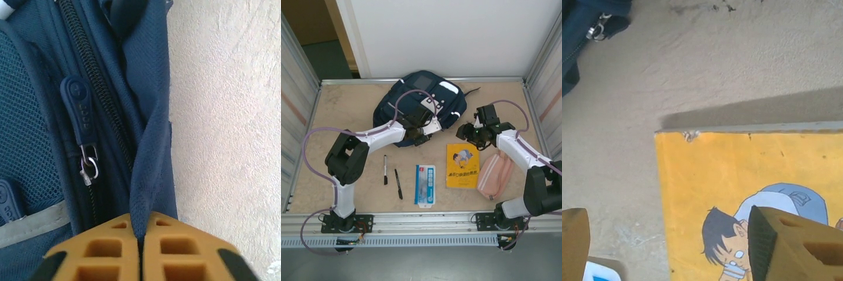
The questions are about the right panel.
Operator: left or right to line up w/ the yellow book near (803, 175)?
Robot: Right
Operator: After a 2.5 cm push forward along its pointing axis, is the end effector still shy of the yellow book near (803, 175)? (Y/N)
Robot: Y
